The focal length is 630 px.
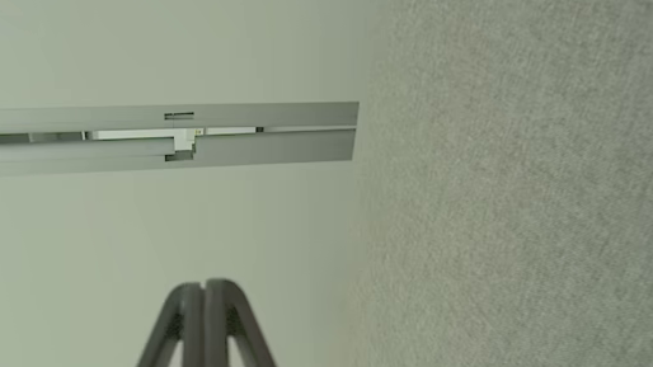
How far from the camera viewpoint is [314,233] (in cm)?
86.2

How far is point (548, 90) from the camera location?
0.233 metres

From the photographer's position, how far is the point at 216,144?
0.773 metres

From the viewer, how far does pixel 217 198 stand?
31.78 inches

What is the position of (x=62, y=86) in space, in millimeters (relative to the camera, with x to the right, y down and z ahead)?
(-300, -114, 693)

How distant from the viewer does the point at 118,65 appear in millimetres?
700

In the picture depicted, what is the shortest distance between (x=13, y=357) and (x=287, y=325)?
1.360 ft

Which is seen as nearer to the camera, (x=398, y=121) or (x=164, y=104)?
(x=398, y=121)

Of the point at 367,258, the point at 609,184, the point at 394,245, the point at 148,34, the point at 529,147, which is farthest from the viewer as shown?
the point at 148,34

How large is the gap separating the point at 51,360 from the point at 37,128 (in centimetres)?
37.2

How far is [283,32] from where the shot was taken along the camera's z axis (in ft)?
2.399

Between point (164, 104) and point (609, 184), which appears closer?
point (609, 184)

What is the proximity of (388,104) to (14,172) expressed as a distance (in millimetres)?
538

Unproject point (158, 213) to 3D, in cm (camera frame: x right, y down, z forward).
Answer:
(-21.5, 3.8, 79.5)

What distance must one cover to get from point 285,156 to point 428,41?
19.25 inches

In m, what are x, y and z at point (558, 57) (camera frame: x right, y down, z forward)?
(0.073, -0.040, 0.228)

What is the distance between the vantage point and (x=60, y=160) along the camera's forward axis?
2.394ft

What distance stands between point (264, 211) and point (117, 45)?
0.929ft

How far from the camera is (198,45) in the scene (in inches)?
28.07

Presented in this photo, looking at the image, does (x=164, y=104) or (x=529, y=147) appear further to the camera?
(x=164, y=104)

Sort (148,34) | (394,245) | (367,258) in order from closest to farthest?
(394,245) < (367,258) < (148,34)

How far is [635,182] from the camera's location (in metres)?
0.197

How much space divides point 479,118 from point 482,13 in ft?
0.135
